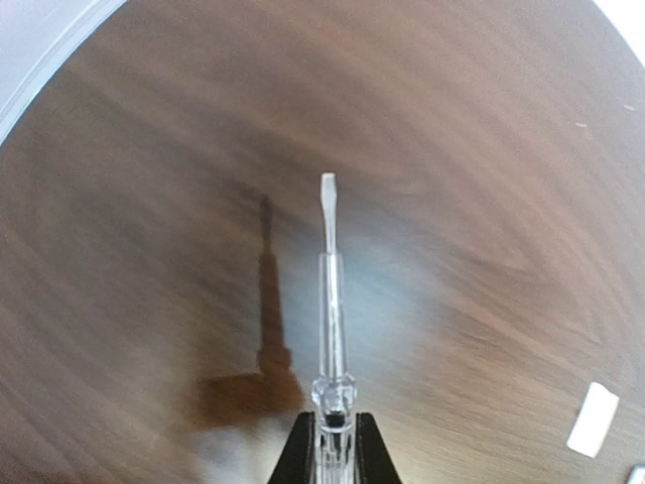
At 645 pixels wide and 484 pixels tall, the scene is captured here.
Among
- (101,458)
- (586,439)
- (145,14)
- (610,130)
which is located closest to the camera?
(101,458)

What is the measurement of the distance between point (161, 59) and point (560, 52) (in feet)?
0.967

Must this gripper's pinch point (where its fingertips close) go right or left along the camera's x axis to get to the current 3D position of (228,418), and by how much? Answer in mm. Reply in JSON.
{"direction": "left", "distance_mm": 41}

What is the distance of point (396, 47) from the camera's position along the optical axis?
0.156 meters

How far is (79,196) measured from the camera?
109 mm

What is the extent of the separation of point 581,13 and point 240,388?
46.3 cm

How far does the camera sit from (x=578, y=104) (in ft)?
0.666

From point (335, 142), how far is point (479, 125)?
86mm

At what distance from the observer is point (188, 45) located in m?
0.127

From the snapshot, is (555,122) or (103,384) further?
(555,122)

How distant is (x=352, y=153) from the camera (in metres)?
0.142

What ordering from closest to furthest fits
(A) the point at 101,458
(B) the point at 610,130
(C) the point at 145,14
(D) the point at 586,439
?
(A) the point at 101,458
(C) the point at 145,14
(D) the point at 586,439
(B) the point at 610,130

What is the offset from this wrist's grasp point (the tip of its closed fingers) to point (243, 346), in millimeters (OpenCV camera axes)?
(-34, -17, 29)

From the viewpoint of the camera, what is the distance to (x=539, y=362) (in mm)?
162

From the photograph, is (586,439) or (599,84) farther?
(599,84)

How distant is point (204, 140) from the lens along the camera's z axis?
126mm

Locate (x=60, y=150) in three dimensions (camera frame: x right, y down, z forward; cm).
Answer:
(-11.4, -4.3, 10.8)

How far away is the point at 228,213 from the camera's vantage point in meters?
0.126

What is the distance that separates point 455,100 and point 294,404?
0.551 feet

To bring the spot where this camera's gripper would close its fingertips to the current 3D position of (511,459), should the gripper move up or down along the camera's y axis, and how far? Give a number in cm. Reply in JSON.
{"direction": "down", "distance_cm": 6.6}

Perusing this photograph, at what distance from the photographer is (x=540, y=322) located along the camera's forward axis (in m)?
0.164

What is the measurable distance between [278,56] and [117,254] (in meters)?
0.110

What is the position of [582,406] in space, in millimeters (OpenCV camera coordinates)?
(172, 106, 172)

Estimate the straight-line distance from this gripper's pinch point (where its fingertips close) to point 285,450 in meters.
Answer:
0.026

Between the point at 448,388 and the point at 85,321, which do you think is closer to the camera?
the point at 85,321

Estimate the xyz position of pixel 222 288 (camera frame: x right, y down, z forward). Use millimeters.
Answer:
(-41, 14, 122)

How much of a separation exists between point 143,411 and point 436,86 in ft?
0.672
